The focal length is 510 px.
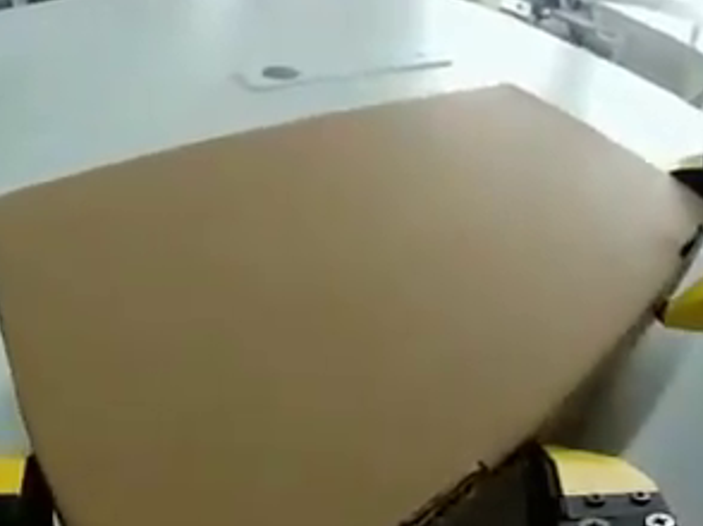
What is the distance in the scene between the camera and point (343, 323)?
0.444ft

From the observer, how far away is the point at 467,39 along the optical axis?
2.443 ft

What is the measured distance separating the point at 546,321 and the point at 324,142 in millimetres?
115

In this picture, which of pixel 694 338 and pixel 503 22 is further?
pixel 503 22

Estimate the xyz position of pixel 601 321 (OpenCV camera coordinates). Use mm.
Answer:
(83, 20, 152)

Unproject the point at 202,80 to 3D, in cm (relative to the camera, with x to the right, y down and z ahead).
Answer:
(-14.7, -18.5, 47.1)

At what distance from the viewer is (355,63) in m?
0.559

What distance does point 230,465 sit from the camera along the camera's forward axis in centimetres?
9.9

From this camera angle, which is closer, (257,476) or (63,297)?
(257,476)

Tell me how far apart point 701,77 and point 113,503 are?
239.8 cm

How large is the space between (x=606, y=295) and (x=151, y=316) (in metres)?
0.146

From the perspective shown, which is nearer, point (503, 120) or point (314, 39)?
point (503, 120)

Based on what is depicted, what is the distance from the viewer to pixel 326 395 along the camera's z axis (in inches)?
4.61

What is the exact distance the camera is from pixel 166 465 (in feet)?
0.314

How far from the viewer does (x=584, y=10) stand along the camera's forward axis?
3477 mm

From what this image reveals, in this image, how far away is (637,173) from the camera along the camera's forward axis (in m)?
0.231

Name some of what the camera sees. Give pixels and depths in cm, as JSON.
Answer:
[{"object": "shoe box", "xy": [324, 319], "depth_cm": 13.5}]

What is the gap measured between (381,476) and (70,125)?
0.397 m
